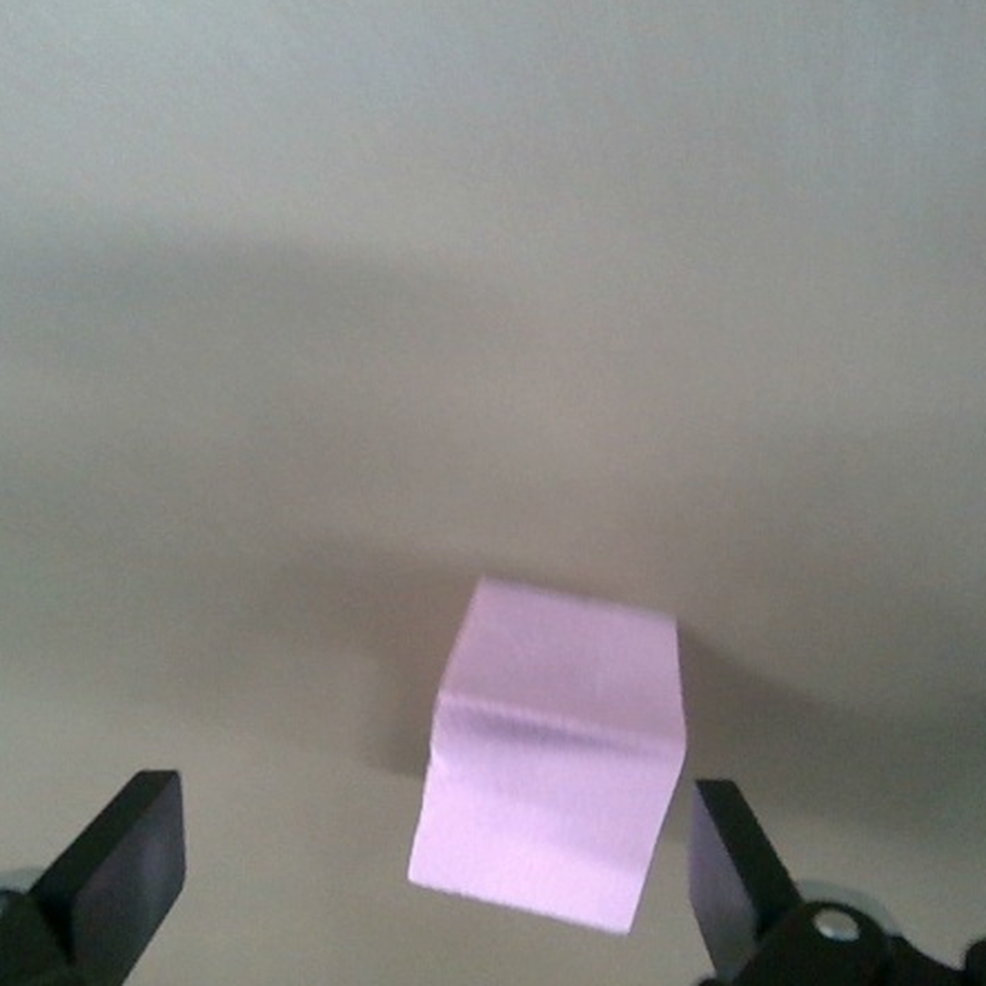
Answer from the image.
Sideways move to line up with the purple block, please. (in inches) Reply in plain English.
Roughly 1.0 inches right.
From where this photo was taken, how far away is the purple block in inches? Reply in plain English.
Somewhere near 8.0 inches.
